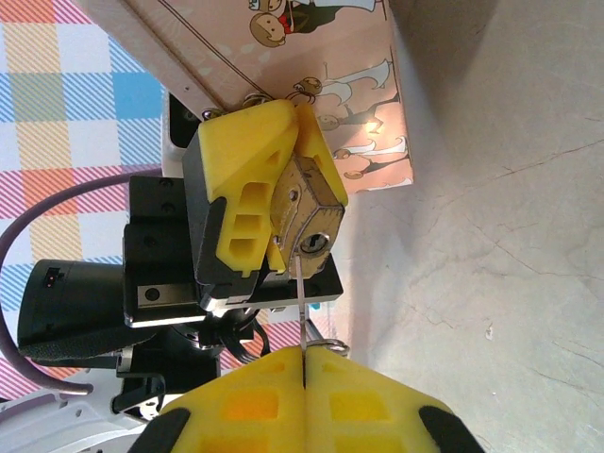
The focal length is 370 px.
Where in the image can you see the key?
(300, 302)

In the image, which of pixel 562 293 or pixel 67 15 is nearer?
pixel 562 293

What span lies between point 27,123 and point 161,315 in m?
0.71

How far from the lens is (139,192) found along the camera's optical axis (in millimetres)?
188

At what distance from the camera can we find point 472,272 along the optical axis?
222 mm

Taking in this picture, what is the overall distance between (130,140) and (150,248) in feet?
2.03

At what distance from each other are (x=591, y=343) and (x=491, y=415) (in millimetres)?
90

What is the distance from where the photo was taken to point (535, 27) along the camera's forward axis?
0.541 feet

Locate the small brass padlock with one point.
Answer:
(310,210)

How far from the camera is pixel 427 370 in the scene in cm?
28.5

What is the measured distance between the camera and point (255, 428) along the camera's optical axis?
0.195 ft

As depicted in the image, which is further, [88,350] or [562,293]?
[88,350]

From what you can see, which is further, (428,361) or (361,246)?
(361,246)

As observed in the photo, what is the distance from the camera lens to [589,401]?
0.505ft

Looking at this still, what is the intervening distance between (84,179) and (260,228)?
69.0 cm

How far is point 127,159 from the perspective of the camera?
713mm

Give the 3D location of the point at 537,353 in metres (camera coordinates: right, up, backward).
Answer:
(0.117, -0.061, -0.178)

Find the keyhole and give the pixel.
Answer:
(318, 243)

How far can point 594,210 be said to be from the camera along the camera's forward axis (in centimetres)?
14.5

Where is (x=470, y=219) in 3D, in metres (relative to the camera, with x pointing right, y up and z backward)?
(0.103, 0.005, -0.220)
